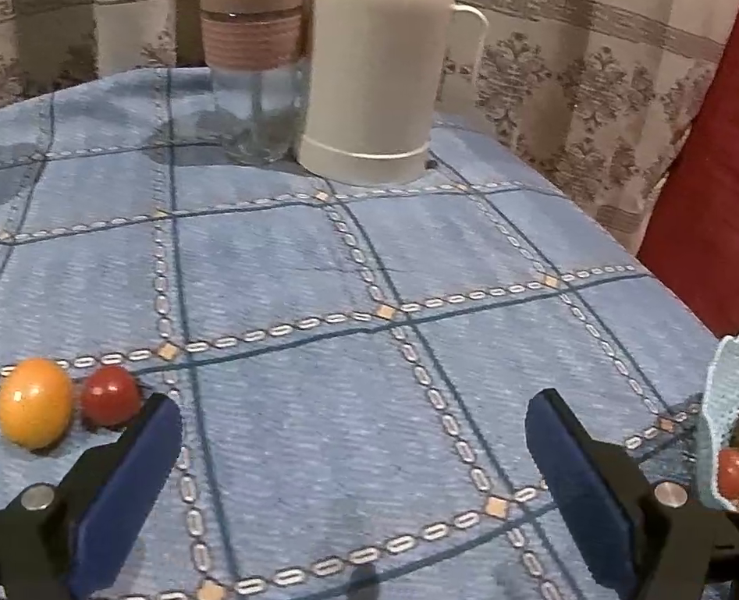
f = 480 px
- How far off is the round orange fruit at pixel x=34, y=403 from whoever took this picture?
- 17.0 centimeters
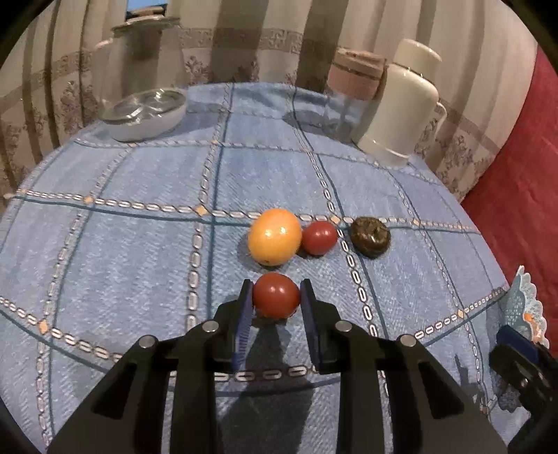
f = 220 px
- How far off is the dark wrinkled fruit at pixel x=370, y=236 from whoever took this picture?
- 17.8 centimeters
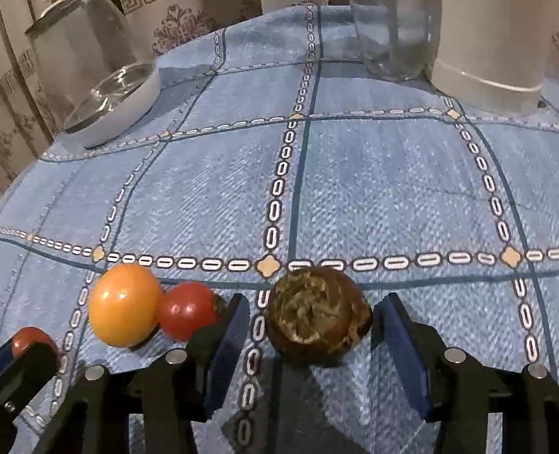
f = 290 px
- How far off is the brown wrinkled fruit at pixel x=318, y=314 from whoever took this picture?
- 10.4 centimeters
